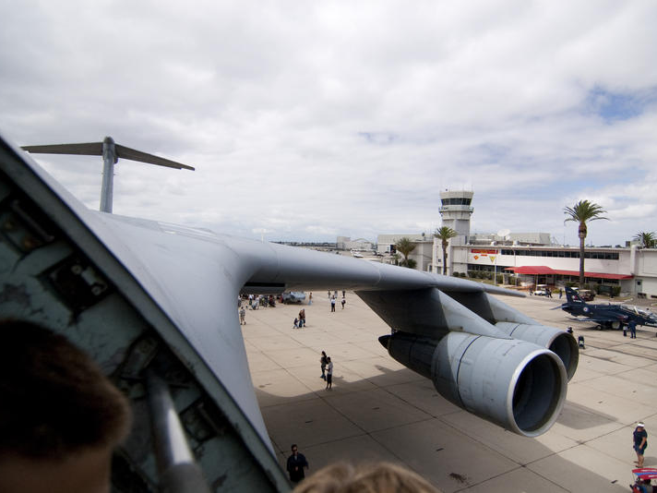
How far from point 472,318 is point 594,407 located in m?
7.51

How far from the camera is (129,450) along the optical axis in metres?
1.77

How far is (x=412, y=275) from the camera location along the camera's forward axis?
7378mm

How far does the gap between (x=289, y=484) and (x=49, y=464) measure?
67.8 inches

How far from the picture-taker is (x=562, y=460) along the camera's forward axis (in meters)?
8.01

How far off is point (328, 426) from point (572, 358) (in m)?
5.66

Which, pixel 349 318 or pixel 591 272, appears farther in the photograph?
pixel 591 272

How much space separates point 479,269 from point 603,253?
1660 centimetres

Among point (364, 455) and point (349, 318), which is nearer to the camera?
point (364, 455)

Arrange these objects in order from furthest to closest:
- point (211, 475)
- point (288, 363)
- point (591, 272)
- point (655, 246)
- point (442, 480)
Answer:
point (655, 246) > point (591, 272) > point (288, 363) > point (442, 480) > point (211, 475)

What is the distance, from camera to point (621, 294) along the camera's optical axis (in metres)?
42.8

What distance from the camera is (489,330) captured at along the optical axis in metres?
6.57

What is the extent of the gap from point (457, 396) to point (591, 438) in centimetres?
566

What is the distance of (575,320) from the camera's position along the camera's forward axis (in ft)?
85.5

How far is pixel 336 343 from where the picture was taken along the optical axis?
17.6m

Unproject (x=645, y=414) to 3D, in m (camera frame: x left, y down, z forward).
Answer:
(-9.07, 4.80, 10.70)

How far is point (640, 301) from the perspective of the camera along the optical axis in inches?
1559

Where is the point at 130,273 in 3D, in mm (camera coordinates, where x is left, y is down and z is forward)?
(964, 134, 1818)

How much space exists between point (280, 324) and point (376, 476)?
2160 cm

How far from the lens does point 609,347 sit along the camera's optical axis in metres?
18.6

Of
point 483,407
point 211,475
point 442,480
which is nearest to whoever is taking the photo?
point 211,475

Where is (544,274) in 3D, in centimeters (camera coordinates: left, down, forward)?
(-2978, 392, 5143)
